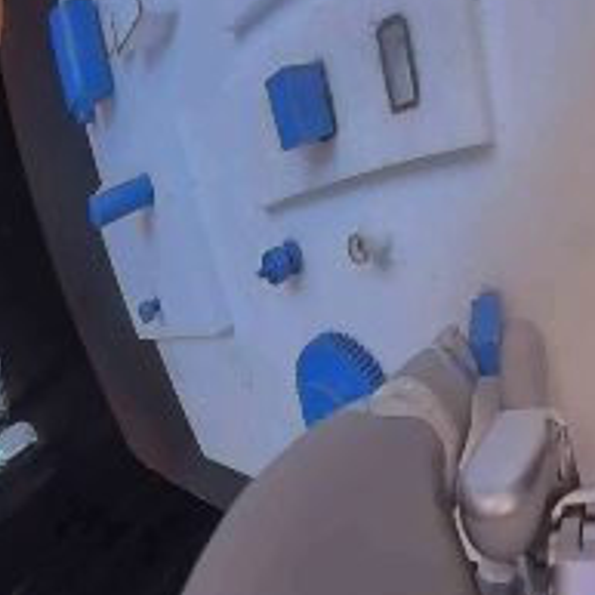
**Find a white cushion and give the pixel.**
I don't see a white cushion.

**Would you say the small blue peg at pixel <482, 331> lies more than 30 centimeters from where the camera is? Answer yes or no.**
No

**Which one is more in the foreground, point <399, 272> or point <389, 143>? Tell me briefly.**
Of point <399, 272> and point <389, 143>, the shallower in depth is point <389, 143>.

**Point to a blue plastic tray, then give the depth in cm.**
There isn't a blue plastic tray in this view.

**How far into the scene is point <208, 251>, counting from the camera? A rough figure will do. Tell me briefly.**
The distance from the camera to point <208, 251> is 26 centimeters.

